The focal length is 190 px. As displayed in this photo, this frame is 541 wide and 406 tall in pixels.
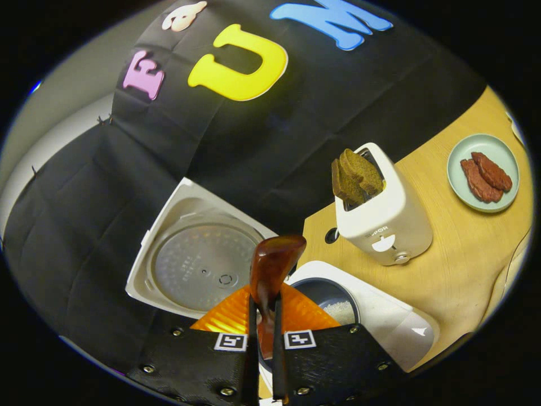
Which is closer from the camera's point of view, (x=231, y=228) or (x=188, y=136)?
(x=231, y=228)

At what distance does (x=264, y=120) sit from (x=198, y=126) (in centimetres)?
24.6

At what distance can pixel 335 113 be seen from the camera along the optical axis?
18.17 inches

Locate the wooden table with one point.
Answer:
(459, 265)

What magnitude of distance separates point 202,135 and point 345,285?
0.67 m

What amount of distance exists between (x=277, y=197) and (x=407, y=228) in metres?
0.54

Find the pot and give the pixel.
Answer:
(330,303)

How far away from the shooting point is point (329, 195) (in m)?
0.67

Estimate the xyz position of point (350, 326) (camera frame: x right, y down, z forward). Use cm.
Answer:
(4.0, 6.7, 6.2)

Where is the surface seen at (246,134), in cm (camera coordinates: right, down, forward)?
(-7.9, -26.4, 57.4)

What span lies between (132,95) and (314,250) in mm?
1049

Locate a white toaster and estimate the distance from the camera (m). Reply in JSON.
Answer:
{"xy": [384, 217], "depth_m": 0.212}

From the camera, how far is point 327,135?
52.1cm

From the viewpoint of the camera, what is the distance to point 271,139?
22.55 inches

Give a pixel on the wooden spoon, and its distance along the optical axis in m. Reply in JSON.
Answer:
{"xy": [273, 262], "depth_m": 0.088}

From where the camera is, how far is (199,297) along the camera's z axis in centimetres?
22.0

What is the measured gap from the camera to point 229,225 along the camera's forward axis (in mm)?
234

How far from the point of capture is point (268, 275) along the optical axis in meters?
0.09

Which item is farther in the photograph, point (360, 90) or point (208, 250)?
point (360, 90)

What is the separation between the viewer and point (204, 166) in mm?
678

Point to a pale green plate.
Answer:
(481, 152)

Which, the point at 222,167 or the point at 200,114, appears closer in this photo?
the point at 200,114
